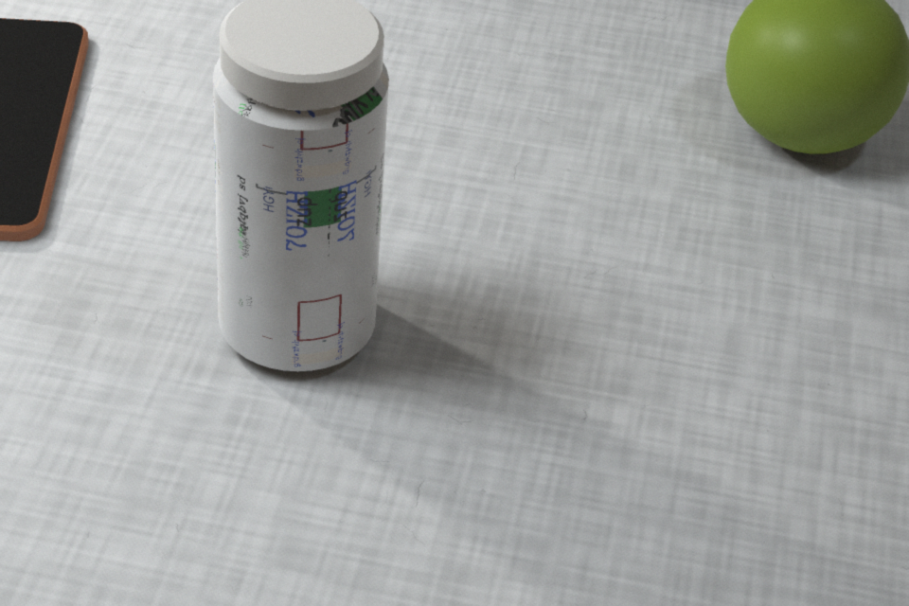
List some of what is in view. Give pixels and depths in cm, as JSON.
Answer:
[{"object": "jar", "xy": [299, 179], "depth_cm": 64.8}]

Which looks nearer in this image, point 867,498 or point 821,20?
point 867,498

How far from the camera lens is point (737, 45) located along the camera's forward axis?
821mm

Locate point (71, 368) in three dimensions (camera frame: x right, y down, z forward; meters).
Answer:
(-0.147, 0.025, 0.712)

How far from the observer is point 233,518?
663 mm

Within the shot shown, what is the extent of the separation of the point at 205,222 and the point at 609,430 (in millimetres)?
197

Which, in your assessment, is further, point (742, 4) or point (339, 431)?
point (742, 4)

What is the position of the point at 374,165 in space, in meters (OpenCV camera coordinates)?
(-0.029, -0.049, 0.665)

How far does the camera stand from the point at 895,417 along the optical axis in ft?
2.376

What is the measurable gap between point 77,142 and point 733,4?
337 mm

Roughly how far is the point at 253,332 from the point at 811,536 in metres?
0.220

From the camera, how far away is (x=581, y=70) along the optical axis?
0.882m

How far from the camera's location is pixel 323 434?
696mm

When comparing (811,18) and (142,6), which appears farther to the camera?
(142,6)

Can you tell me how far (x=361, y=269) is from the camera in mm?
692

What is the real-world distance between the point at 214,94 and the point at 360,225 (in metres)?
0.072

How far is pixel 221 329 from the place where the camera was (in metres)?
0.724

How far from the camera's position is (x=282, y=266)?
0.676 metres
